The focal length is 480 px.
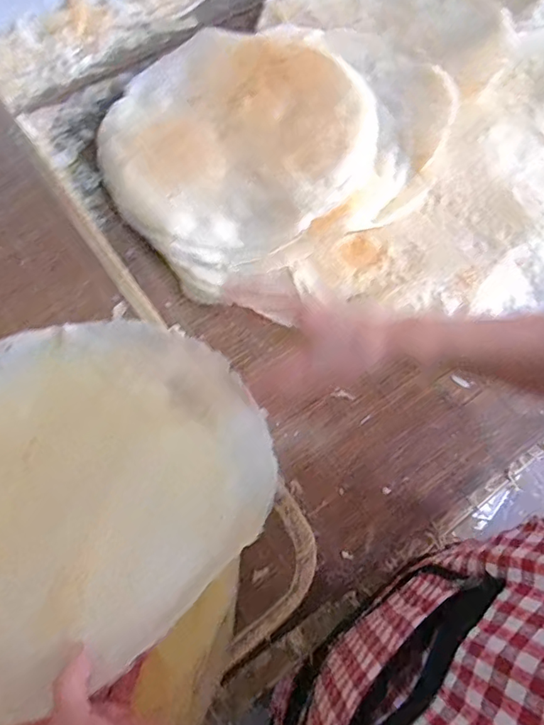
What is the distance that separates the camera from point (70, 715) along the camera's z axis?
28.3 cm

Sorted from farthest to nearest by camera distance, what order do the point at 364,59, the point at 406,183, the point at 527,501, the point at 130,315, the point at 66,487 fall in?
the point at 527,501 → the point at 364,59 → the point at 406,183 → the point at 130,315 → the point at 66,487

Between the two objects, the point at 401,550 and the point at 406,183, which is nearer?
the point at 401,550

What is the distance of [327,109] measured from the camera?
622 millimetres

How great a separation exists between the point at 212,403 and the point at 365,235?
27.6 cm

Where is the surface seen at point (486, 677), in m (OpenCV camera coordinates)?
(0.104, 0.153, 0.235)

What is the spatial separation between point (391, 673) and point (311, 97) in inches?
24.91

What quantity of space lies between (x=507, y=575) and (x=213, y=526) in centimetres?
22.6

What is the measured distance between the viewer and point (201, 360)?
50.9 cm

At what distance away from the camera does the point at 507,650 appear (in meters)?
0.23

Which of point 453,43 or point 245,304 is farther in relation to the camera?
point 453,43

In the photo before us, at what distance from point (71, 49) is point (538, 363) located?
0.78 m

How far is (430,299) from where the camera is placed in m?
0.55

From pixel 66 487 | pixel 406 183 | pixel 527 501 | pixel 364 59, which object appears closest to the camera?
pixel 66 487

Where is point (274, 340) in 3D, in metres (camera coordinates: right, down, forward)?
(0.003, -0.025, 0.554)

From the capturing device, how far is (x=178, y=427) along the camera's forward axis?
0.47m

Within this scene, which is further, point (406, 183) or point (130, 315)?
point (406, 183)

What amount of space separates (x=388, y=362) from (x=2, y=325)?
42.8cm

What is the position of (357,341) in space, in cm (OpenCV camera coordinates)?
(6.2, -1.5, 35.1)

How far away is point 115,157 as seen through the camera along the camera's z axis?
24.62 inches

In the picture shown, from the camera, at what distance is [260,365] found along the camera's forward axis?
541 millimetres

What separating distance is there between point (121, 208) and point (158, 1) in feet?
1.38

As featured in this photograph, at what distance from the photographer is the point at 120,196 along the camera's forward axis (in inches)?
24.11
